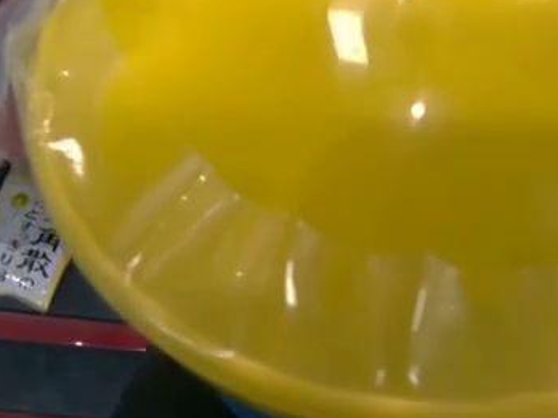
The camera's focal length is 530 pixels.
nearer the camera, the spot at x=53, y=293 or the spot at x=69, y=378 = the spot at x=53, y=293
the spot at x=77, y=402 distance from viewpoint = 103.1 centimetres
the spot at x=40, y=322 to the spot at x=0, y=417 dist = 46.9 centimetres
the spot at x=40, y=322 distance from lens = 71.7 centimetres
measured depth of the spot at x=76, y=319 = 71.1 centimetres
